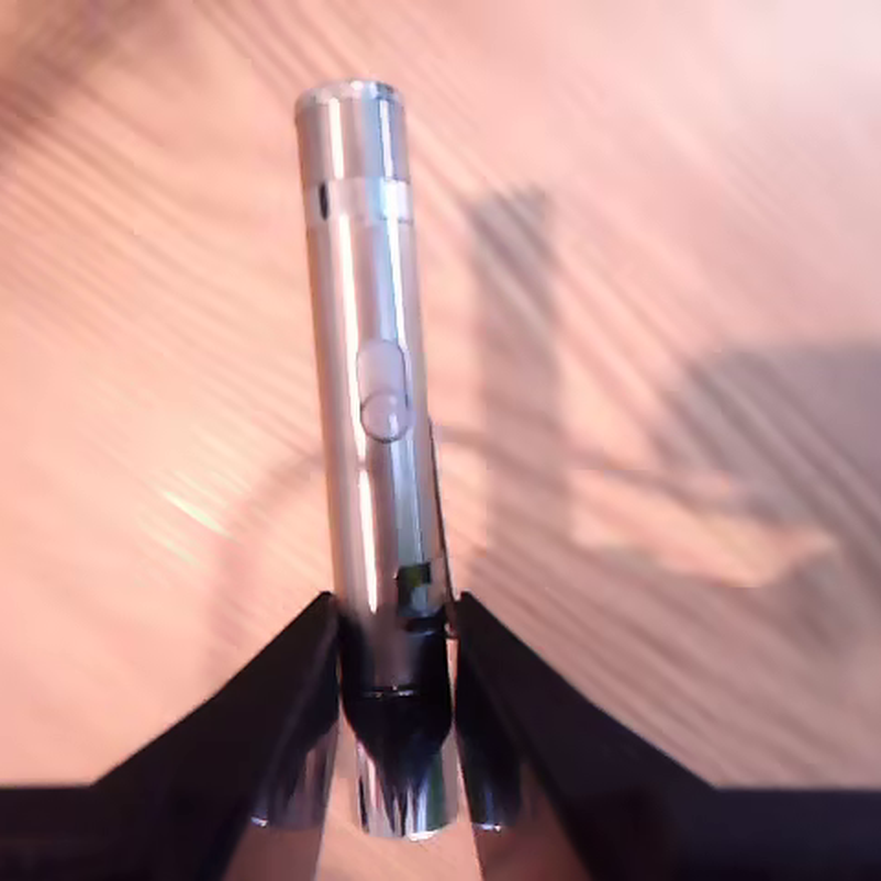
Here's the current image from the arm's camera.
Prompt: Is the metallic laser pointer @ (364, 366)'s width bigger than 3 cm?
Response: No.

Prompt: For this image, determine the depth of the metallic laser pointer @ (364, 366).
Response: 13 cm, roughly.

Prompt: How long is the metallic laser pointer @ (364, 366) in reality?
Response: About 11 cm, I think.

